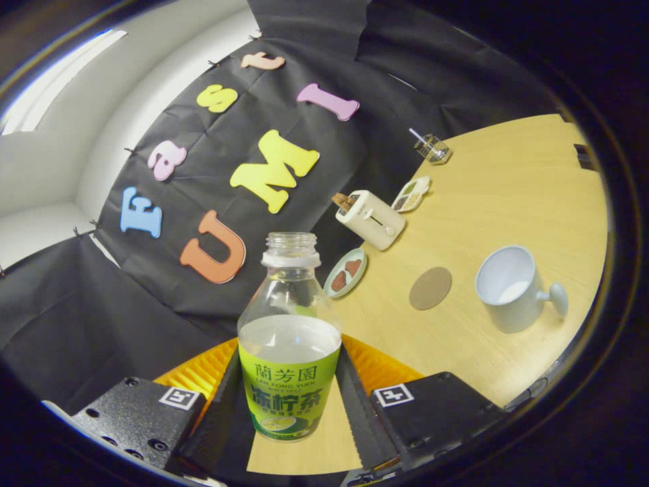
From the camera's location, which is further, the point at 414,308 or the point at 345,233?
the point at 345,233

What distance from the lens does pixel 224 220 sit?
873 mm

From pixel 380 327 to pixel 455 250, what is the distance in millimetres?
240

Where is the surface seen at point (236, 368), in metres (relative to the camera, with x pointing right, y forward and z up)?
(-0.046, 0.095, -0.080)

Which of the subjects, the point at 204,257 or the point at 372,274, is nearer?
the point at 372,274

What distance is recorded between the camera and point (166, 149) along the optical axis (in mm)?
787

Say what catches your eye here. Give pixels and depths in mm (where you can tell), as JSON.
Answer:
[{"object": "small plate", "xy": [346, 272], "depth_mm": 744}, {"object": "white toaster", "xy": [371, 218], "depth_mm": 602}, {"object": "wooden table", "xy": [501, 197]}, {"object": "uncapped clear bottle", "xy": [290, 345]}, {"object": "small glass holder", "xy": [433, 147]}, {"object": "round brown coaster", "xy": [430, 288], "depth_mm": 378}]

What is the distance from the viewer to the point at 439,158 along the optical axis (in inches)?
25.71

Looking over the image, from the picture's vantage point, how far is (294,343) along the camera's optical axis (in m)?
0.09

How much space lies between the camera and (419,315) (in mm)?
347

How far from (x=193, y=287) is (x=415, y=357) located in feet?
3.19

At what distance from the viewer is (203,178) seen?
0.84 m

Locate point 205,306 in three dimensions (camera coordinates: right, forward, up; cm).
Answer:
(-54.2, 85.9, -33.9)

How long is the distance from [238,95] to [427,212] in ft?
3.47

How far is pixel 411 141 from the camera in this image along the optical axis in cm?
86.3

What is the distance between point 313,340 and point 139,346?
909 millimetres

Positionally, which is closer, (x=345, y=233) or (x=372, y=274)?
(x=372, y=274)

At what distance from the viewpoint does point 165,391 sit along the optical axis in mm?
48
